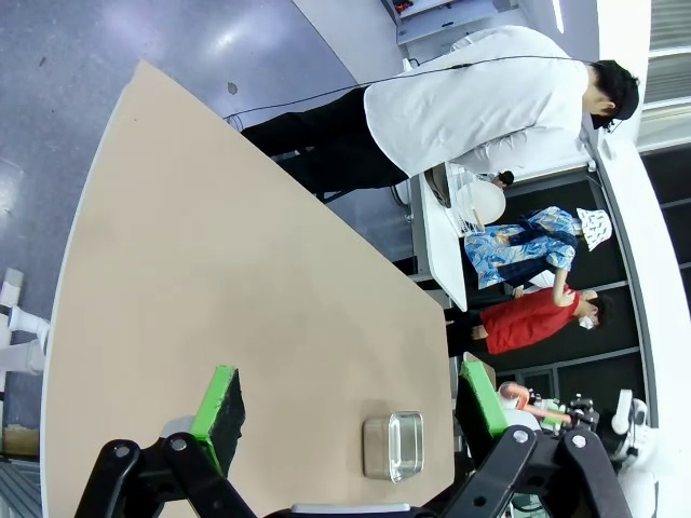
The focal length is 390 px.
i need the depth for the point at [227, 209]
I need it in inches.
17.8
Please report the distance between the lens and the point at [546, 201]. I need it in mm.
4635
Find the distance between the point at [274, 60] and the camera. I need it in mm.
2226
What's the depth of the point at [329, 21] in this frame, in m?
2.856
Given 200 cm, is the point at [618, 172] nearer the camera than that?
Nope.
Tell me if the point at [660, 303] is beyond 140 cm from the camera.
Yep.
